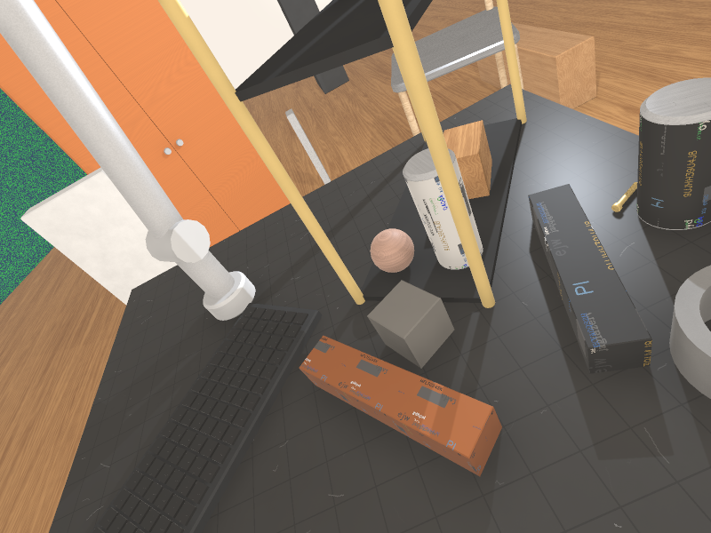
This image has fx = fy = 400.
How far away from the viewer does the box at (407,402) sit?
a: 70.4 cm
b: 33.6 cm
b
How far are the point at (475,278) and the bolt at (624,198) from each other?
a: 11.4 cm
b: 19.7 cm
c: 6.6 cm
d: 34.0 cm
b
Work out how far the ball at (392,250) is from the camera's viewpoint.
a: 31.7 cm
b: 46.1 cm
b
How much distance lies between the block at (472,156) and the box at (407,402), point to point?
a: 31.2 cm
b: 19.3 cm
a
